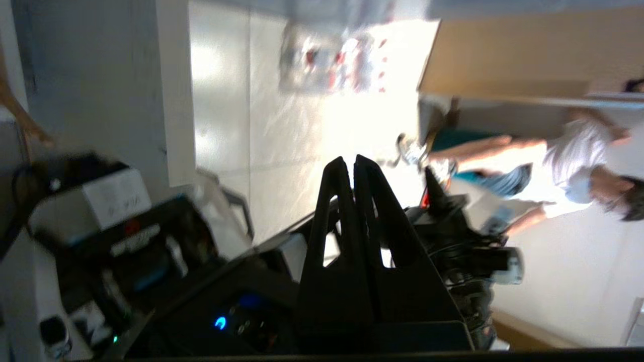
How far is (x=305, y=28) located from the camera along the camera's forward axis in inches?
47.31

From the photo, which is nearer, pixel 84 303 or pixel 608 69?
pixel 84 303

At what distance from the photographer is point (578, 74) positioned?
1.471 metres

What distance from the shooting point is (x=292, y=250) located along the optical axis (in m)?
0.565

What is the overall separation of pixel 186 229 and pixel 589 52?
180.7cm

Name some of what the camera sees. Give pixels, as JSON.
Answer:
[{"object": "person", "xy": [553, 150]}]

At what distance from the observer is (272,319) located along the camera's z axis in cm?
48.7

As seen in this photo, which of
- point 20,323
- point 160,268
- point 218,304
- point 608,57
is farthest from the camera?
point 608,57

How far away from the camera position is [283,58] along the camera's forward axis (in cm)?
121.9

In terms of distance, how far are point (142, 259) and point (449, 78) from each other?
177.6 cm

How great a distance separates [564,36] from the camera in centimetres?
149.7

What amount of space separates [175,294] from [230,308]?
0.105 metres

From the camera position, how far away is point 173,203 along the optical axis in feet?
2.473

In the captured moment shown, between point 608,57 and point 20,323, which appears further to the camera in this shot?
point 608,57

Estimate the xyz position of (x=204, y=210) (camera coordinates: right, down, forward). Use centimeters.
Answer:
(-28.7, 6.1, 81.4)

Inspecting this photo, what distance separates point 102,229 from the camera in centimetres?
65.5

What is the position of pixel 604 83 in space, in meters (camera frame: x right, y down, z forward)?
(1.244, -0.451, 1.415)

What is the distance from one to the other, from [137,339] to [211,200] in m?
0.431
